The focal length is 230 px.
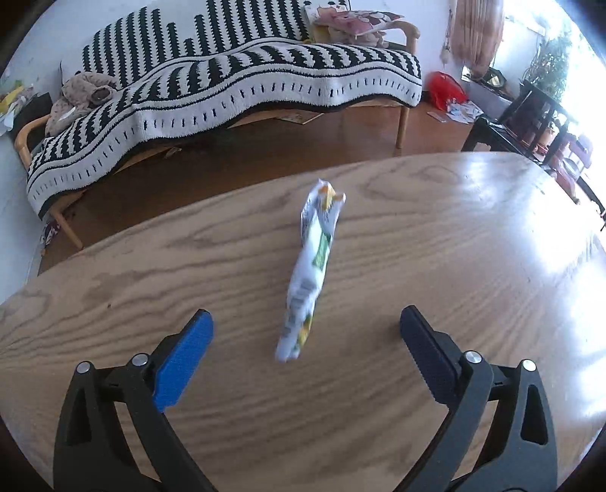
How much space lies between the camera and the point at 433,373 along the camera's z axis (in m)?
0.070

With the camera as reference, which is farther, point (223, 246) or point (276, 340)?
point (223, 246)

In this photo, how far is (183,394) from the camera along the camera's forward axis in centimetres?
9.2

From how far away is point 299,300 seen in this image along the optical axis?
0.107 metres

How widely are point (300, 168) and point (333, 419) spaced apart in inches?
37.96

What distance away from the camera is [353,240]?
148 millimetres

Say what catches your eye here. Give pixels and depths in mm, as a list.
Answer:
- black-and-white striped blanket [235,83]: 529 mm
- round wooden table [436,235]: 149 mm
- red bag [445,89]: 1389 mm

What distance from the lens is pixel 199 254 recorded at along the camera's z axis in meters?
0.144

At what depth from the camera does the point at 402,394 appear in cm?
9.2

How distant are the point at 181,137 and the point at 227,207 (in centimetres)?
58.6

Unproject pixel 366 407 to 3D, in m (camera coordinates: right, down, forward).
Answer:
(0.030, 0.078, 0.090)

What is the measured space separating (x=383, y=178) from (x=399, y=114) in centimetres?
156.6

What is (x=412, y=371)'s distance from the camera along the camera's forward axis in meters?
0.098

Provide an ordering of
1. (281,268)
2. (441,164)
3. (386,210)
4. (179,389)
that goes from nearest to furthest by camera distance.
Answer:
(179,389)
(281,268)
(386,210)
(441,164)

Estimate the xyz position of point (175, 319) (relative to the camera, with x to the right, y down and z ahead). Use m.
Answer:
(-0.075, 0.043, 0.117)

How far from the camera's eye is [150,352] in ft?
0.341

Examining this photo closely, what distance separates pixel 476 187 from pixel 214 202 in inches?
9.72

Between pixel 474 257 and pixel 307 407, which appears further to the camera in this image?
pixel 474 257
